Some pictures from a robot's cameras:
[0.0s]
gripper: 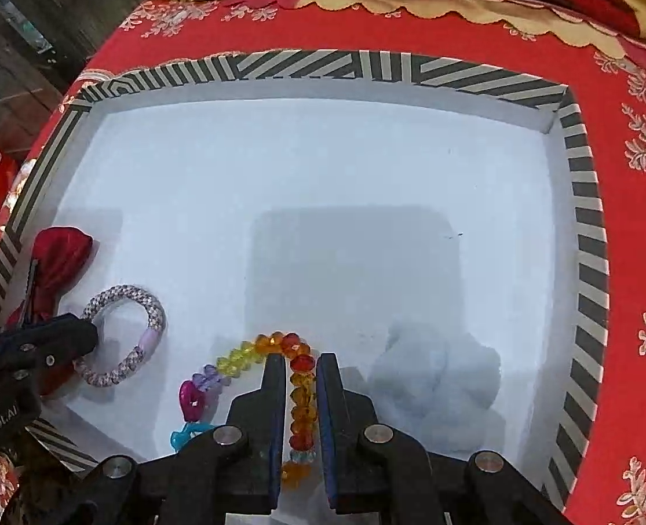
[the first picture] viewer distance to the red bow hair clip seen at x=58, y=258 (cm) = 18
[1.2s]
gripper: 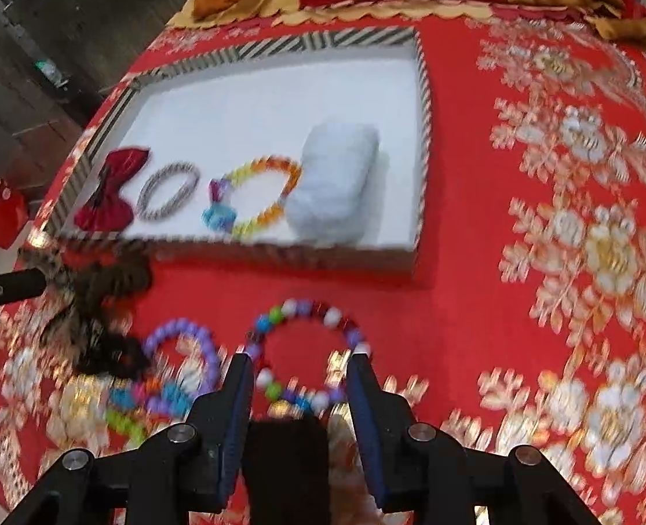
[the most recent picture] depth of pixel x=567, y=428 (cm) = 15
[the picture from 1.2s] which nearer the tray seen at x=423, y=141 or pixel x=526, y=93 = tray seen at x=423, y=141
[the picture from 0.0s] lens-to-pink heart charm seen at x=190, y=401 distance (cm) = 14
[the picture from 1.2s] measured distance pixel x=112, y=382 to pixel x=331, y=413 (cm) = 16
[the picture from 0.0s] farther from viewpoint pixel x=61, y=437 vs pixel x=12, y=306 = pixel x=12, y=306
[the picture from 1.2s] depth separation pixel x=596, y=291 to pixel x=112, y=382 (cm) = 4
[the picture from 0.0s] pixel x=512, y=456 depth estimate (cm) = 11
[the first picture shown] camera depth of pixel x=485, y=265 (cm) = 14
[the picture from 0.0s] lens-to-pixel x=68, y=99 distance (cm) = 26
